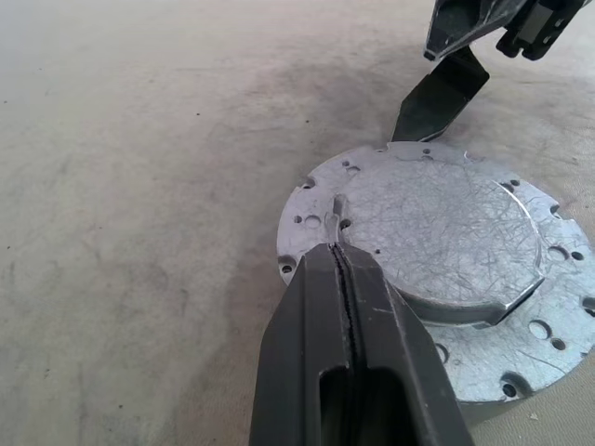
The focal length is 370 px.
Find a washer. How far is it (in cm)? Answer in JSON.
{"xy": [478, 248], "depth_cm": 10.6}
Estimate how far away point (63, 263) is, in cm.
13.5
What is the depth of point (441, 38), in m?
0.157
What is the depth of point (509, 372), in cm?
9.0
